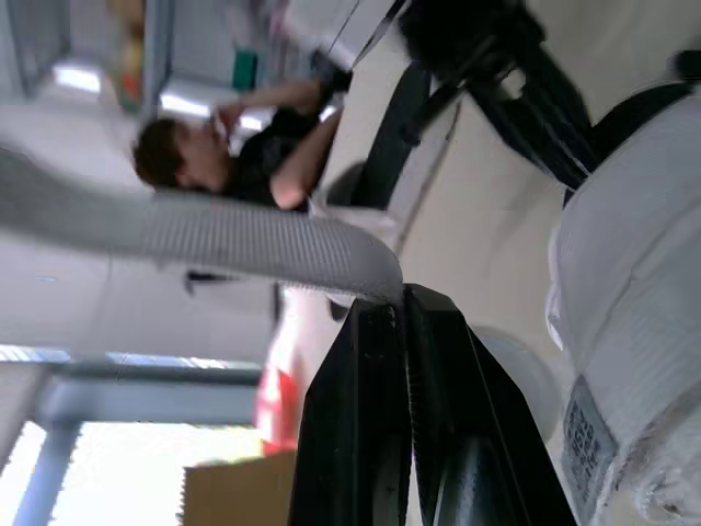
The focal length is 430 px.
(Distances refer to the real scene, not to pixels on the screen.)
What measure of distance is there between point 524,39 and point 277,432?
1.778 ft

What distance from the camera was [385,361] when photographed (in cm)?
6.5

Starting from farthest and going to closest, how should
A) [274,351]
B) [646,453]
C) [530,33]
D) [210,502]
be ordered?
[274,351] → [210,502] → [530,33] → [646,453]

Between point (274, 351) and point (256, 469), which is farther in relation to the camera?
point (274, 351)

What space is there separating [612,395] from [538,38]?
13.2 cm

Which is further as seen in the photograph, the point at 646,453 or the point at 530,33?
the point at 530,33

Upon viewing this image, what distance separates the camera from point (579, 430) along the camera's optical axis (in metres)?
0.090

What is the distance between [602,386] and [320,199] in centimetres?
31.5

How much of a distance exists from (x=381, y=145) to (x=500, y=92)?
18.7 centimetres

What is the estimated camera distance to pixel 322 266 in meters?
0.079

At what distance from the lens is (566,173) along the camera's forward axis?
0.160 metres

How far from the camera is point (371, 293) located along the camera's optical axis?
0.080 m

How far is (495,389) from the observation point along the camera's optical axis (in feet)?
0.216

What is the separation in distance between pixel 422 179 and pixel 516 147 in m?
0.150

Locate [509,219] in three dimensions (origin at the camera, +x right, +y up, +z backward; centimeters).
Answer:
(8.3, 2.3, -22.6)

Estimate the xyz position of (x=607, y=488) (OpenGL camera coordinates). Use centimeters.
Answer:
(4.8, -4.3, -8.1)

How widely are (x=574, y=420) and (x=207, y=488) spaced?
506 millimetres

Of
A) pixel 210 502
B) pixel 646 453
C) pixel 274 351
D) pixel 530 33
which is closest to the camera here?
pixel 646 453

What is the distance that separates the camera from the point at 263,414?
63.2cm

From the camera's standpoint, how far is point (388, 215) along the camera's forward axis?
0.347 meters

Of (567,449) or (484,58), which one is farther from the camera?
(484,58)

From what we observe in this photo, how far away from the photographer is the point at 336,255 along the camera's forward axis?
0.265 feet

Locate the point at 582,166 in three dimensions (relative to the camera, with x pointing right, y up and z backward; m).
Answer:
(0.082, 0.034, -0.152)
